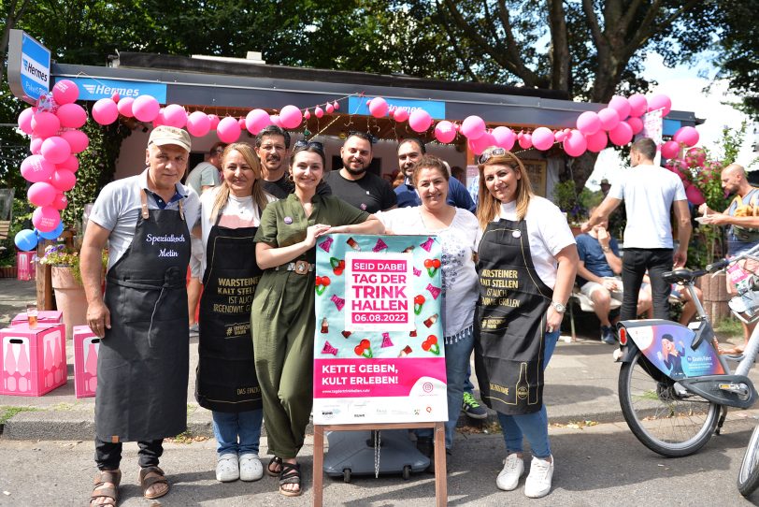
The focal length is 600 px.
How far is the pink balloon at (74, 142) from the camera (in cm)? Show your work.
Opposite edges: (68, 130), (81, 152)
Actual size ≈ 29.0 cm
Size in pixels = sqrt((81 - 68)^2 + (152 - 130)^2) = 26 px
Distance = focal length * actual size / size in pixels = 600 * 29.0 / 26 = 669.2 cm
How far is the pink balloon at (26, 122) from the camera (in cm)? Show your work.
Opposite edges: (30, 107), (28, 135)
Actual size ≈ 30.4 cm
Size in pixels = sqrt((30 - 28)^2 + (135 - 107)^2) = 28 px
Distance = focal length * actual size / size in pixels = 600 * 30.4 / 28 = 651.4 cm
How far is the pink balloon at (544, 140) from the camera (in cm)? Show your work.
Opposite edges: (543, 127), (543, 151)
Actual size ≈ 31.3 cm
Size in pixels = 151 - 127 = 24 px
Distance = focal length * actual size / size in pixels = 600 * 31.3 / 24 = 782.5 cm
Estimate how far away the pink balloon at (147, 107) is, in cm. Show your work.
Opposite edges: (131, 108), (160, 108)
Actual size ≈ 32.5 cm
Size in pixels = 160 - 131 = 29 px
Distance = focal length * actual size / size in pixels = 600 * 32.5 / 29 = 672.4 cm
